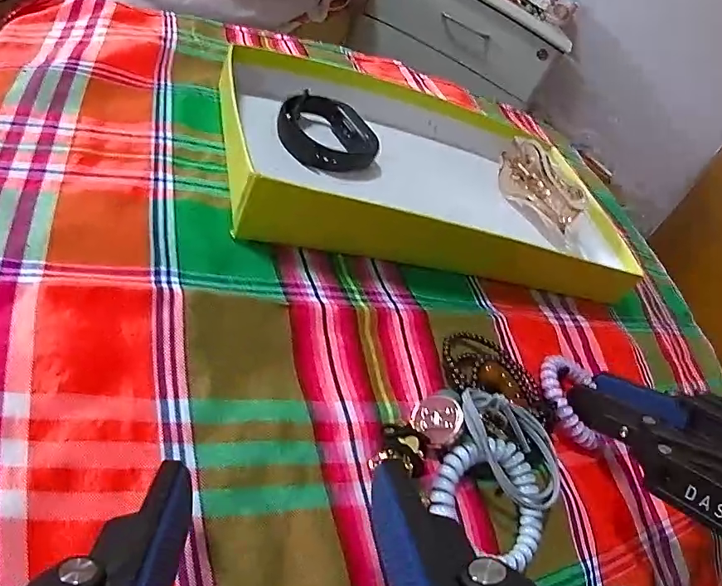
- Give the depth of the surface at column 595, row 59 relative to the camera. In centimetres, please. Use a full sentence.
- The distance between the lens and the surface at column 595, row 59 is 123.4 centimetres.
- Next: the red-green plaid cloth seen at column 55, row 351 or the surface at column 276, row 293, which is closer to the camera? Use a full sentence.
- Out of the red-green plaid cloth seen at column 55, row 351 and the surface at column 276, row 293, closest to the camera is the red-green plaid cloth seen at column 55, row 351.
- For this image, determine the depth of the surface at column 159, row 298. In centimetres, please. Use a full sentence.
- The depth of the surface at column 159, row 298 is 17.5 centimetres.
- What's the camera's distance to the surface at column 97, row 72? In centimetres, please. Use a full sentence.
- In camera coordinates, the surface at column 97, row 72 has a depth of 25.3 centimetres.
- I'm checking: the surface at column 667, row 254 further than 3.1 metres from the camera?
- no
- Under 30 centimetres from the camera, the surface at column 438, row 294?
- yes
